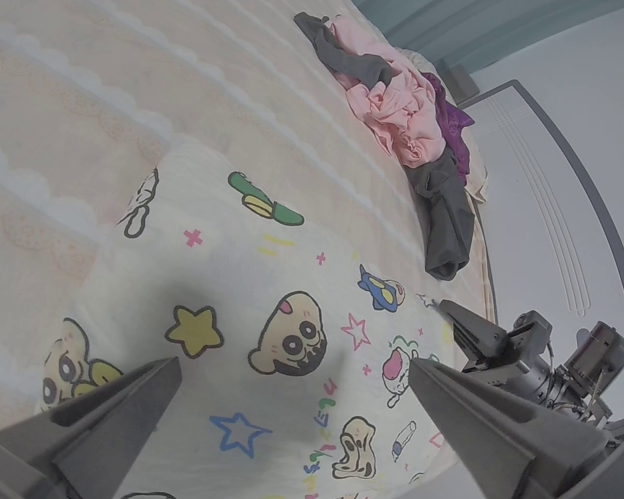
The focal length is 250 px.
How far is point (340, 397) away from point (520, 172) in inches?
41.90

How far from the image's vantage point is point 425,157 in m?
0.381

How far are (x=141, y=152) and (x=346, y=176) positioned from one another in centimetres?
20.3

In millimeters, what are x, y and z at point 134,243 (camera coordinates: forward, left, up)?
(85, 70, 2)

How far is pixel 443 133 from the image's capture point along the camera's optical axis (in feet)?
1.325

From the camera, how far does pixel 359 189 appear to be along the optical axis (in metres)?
0.279

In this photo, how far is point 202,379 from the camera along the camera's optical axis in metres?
0.086

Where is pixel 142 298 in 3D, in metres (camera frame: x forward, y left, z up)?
(0.080, 0.063, -0.019)

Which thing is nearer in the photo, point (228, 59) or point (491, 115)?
point (228, 59)

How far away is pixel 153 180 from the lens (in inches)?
4.05

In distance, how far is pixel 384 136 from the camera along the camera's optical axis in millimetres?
369

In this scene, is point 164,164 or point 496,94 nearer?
point 164,164

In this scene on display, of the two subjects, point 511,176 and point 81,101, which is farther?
point 511,176

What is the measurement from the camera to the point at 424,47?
117.0 cm

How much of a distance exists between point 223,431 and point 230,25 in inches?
13.30

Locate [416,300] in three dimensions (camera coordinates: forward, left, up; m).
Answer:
(0.227, -0.099, -0.048)

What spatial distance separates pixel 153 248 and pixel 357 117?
1.122ft

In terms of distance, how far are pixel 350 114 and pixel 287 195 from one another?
0.209m

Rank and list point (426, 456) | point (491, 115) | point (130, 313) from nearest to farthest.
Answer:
point (130, 313) → point (426, 456) → point (491, 115)

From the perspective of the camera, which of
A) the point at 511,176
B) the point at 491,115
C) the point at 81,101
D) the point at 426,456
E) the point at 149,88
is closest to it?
the point at 81,101

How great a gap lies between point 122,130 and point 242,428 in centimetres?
16.9

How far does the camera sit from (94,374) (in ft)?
0.200

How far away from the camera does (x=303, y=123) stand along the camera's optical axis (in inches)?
9.39
